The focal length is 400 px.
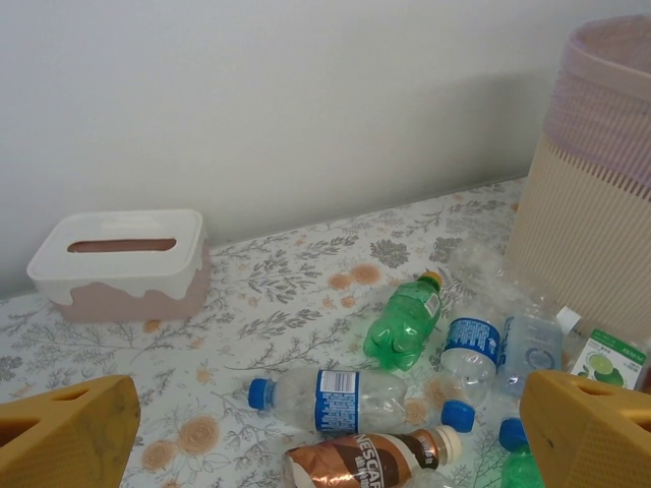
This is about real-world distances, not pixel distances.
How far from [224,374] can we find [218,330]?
0.063 meters

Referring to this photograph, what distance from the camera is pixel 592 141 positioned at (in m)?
0.385

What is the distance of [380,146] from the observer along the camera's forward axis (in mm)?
661

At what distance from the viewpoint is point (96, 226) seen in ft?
1.696

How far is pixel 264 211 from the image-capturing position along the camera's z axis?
664mm

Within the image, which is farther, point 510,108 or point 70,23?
point 510,108

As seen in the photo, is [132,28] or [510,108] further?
[510,108]

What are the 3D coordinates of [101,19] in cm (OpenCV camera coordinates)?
(-23.4, -24.0, 42.3)

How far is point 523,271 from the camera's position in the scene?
517mm

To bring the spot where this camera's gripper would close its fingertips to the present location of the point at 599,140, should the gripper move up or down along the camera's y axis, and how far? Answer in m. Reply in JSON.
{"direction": "up", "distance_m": 0.134}

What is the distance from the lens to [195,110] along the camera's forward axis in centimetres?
51.8

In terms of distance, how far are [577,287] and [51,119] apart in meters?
0.649

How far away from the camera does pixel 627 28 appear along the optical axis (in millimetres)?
457

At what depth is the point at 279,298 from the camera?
53.9 cm

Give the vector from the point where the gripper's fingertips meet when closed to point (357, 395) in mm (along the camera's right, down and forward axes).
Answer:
(33, 110, 286)

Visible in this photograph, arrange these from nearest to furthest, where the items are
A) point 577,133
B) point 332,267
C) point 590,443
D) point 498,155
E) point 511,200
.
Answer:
point 590,443 → point 577,133 → point 332,267 → point 511,200 → point 498,155

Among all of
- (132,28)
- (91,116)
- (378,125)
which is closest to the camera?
(132,28)

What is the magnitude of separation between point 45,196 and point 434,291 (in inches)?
20.38

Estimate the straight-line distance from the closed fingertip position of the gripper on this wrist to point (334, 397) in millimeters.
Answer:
308

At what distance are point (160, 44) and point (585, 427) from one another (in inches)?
20.48

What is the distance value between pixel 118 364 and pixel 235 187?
29.3 centimetres

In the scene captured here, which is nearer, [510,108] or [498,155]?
[510,108]

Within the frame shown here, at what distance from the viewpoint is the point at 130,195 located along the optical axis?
22.20 inches

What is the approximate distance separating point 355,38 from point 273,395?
0.455 m

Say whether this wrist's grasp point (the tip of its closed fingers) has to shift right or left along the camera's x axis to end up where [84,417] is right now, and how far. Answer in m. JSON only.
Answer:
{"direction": "left", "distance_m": 0.047}

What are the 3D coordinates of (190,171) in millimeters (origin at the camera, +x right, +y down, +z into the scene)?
(-186, -104, 572)

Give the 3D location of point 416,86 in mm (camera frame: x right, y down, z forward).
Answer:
(146, -241, 610)
